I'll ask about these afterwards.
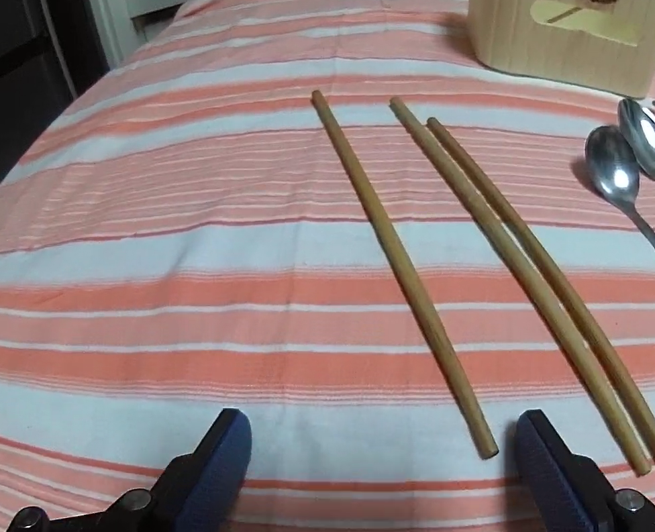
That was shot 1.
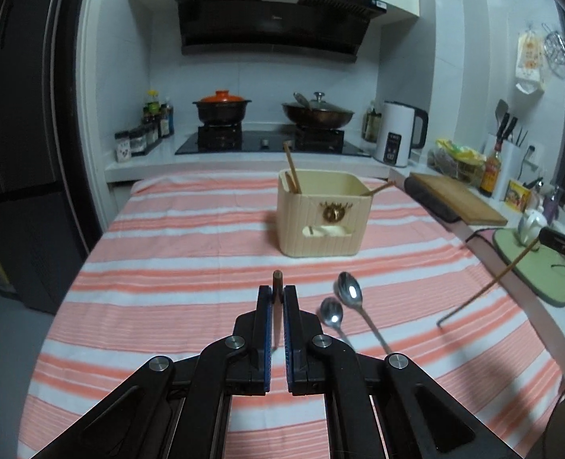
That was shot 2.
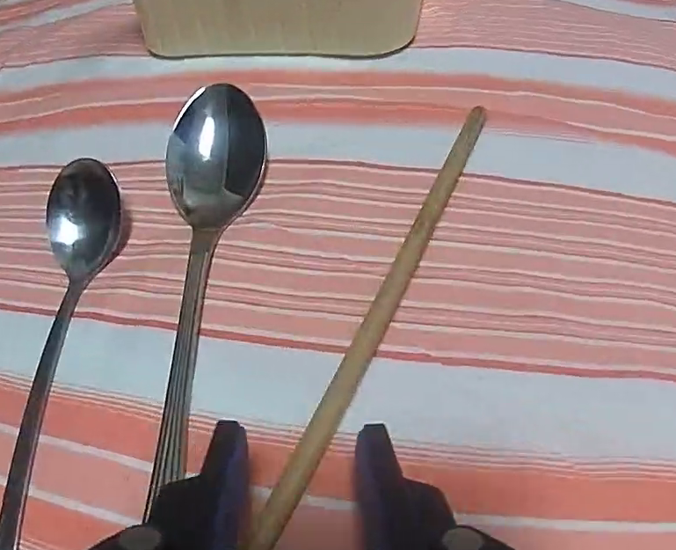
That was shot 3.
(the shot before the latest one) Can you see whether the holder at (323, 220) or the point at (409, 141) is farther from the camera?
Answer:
the point at (409, 141)
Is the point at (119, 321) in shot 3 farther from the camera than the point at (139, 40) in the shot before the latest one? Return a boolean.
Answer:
false
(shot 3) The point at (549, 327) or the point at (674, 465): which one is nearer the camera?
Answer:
the point at (674, 465)
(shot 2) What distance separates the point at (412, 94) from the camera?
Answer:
36.2 in
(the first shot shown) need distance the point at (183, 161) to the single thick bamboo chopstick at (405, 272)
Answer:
6.0 in
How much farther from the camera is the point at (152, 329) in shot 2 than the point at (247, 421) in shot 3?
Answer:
5.6 in
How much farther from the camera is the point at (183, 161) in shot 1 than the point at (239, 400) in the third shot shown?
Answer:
3.1 in
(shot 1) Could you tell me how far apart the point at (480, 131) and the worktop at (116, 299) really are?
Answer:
8.2 in
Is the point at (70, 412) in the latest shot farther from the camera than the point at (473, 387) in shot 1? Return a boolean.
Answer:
true
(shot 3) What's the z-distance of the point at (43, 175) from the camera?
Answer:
9.0 in
